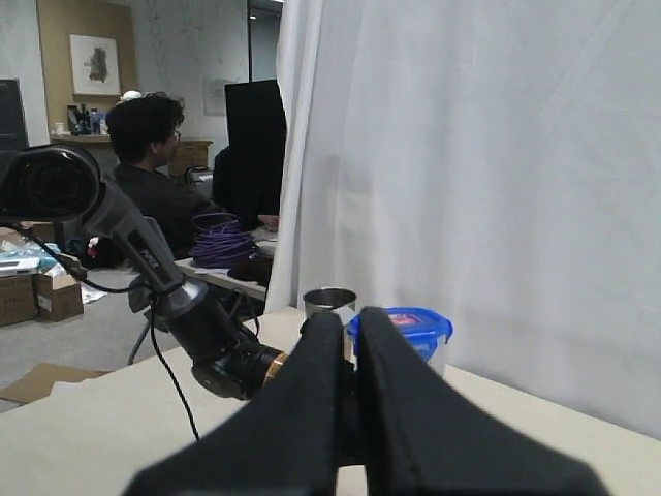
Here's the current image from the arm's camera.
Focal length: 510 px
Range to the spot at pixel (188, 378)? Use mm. About 833 millimeters.
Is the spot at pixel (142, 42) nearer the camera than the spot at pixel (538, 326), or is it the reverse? The spot at pixel (538, 326).
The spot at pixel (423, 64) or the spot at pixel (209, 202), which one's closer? The spot at pixel (423, 64).
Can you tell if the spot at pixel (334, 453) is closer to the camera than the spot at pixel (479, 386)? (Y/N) Y.
